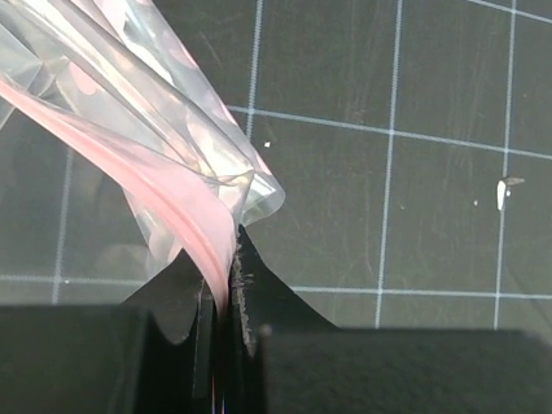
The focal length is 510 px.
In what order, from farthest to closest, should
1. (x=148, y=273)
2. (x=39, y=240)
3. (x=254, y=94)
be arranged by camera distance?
(x=254, y=94) > (x=148, y=273) > (x=39, y=240)

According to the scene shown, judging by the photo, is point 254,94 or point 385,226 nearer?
point 254,94

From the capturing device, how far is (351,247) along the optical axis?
0.346 meters

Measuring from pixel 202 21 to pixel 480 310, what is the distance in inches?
11.23

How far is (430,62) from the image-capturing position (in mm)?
370

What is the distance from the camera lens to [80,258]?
0.275 meters

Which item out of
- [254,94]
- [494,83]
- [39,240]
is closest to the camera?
[39,240]

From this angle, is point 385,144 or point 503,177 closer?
point 385,144

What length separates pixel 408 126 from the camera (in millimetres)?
363

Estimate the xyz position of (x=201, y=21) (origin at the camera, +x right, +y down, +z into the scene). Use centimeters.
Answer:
(-4.5, -11.3, 30.0)

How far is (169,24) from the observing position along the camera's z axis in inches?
11.46

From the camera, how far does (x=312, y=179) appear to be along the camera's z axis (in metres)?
0.333

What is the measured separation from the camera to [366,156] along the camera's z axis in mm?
349

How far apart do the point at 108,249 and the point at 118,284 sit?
21 millimetres

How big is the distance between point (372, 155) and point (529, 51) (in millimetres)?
169

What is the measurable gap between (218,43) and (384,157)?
0.449 ft

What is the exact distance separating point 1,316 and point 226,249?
0.282 feet

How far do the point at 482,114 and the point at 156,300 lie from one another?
35.9 centimetres

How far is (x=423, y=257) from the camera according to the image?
37.0cm

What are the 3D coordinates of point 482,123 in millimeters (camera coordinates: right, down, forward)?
(153, -62, 390)

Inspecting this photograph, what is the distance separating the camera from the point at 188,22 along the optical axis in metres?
0.296

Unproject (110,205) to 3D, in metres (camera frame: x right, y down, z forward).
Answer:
(-0.094, -0.001, 0.282)

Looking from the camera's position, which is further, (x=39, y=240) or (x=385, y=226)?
(x=385, y=226)
